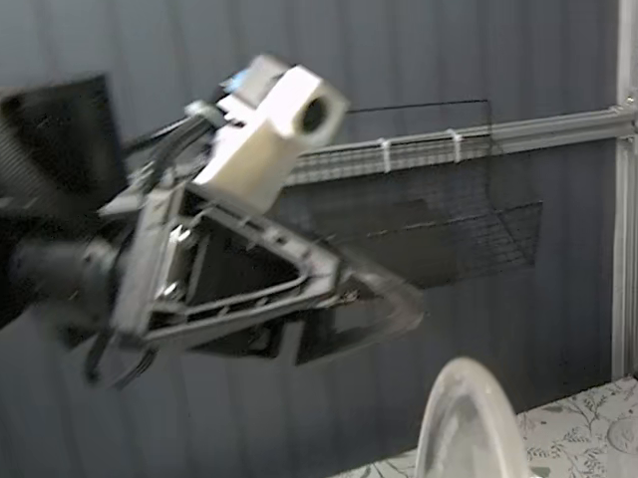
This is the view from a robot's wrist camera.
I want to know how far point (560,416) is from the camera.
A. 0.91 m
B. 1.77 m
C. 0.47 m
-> A.
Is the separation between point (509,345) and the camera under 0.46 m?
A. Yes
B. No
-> B.
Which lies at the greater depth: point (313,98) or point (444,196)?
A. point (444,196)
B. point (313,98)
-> A.
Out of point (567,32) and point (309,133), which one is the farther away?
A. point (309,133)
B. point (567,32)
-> B.
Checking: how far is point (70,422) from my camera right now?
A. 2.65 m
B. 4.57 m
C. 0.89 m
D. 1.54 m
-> C.
